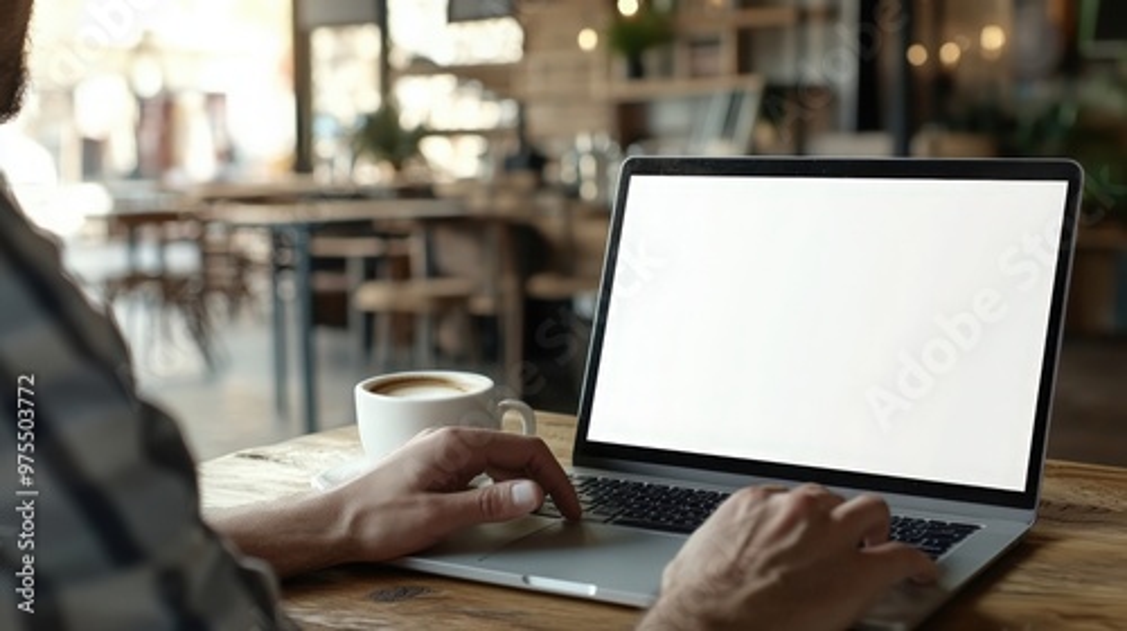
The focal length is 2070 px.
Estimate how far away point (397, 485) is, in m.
1.190
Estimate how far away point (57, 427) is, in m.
0.866
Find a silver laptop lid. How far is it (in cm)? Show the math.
Location: (832, 321)
Opposite edges: (593, 330), (1062, 316)
Size in pixels = sqrt((1062 - 593)^2 + (330 - 316)^2) = 469 px
Physical size ≈ 29.1 cm
Depth = focal length * physical size / size in pixels = 2070 * 29.1 / 469 = 128.4 cm
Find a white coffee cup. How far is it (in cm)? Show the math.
Location: (429, 406)
Opposite edges: (357, 413), (526, 404)
Size in pixels = sqrt((526 - 357)^2 + (413 - 404)^2) = 169 px
Physical size ≈ 10.8 cm
Depth = focal length * physical size / size in pixels = 2070 * 10.8 / 169 = 132.3 cm
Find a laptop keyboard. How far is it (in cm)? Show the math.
Location: (704, 503)
Opposite edges: (546, 499), (974, 530)
Size in pixels = sqrt((974 - 546)^2 + (530 - 499)^2) = 429 px
Physical size ≈ 25.6 cm
Depth = focal length * physical size / size in pixels = 2070 * 25.6 / 429 = 123.5 cm
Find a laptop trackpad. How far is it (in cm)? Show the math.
Location: (589, 560)
Opposite edges: (485, 557), (668, 562)
Size in pixels = sqrt((668 - 485)^2 + (562 - 557)^2) = 183 px
Physical size ≈ 10.1 cm
Depth = focal length * physical size / size in pixels = 2070 * 10.1 / 183 = 114.2 cm
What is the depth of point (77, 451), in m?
0.867
